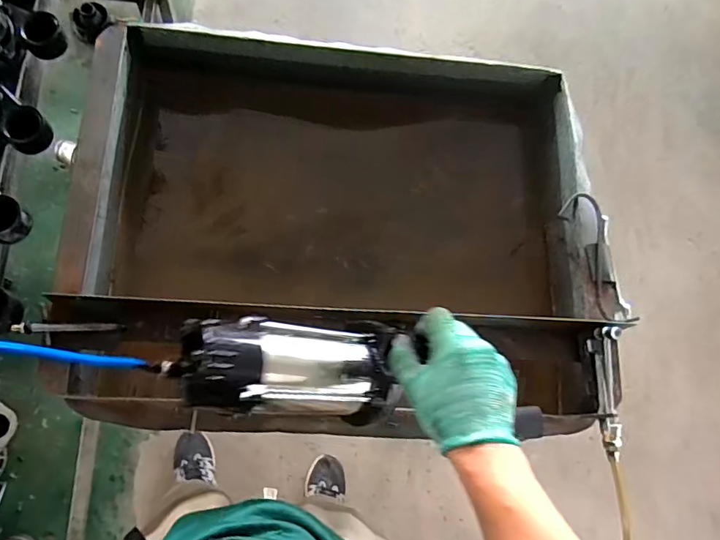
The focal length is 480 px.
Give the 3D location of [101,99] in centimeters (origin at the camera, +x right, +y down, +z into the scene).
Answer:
(-37.4, -24.4, 67.4)

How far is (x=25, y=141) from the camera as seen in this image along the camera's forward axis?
0.595 metres

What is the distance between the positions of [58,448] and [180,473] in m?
0.354

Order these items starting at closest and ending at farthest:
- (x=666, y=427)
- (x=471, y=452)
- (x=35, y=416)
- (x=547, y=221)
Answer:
(x=471, y=452), (x=547, y=221), (x=35, y=416), (x=666, y=427)

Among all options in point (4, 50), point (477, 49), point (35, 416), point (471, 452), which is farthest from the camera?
point (477, 49)

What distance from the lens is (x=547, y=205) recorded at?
2.703 feet

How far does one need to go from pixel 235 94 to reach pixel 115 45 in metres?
0.189

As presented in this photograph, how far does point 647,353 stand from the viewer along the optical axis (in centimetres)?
159.0

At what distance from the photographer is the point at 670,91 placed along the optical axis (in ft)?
6.265

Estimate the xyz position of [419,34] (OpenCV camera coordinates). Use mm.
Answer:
(197, -812, 1752)

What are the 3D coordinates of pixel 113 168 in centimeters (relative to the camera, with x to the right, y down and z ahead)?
(-36.5, -14.8, 68.6)

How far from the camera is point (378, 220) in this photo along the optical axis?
0.879 m

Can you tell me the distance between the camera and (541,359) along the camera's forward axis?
799 mm

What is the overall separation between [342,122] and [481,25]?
130.7 cm

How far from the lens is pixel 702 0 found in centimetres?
190.6

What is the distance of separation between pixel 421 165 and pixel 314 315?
37.5 cm

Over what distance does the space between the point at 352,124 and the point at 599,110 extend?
1338 millimetres

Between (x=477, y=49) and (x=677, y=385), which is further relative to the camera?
(x=477, y=49)

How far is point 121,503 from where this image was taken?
117.9 centimetres

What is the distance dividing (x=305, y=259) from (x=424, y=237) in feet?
0.717

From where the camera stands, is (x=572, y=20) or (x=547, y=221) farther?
(x=572, y=20)

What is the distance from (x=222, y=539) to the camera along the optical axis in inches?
14.96

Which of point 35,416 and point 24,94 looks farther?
point 35,416
